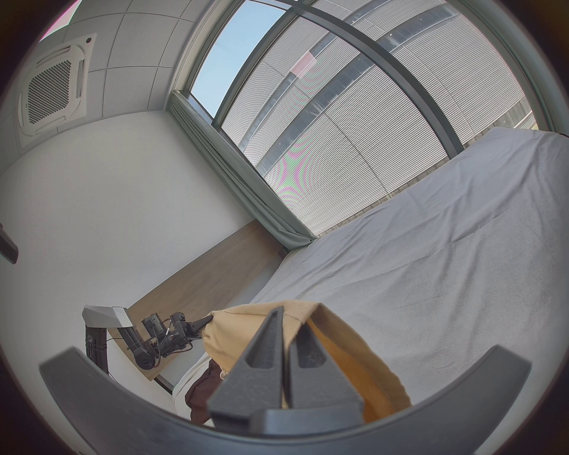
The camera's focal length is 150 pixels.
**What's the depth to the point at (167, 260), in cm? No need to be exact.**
89 cm.

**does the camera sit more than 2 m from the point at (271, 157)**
No.

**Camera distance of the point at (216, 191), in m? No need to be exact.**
1.41 m.

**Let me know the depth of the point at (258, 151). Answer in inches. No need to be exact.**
54 in.

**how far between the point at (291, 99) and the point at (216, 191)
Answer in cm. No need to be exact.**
106 cm.

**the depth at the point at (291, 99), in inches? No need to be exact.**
40 in.

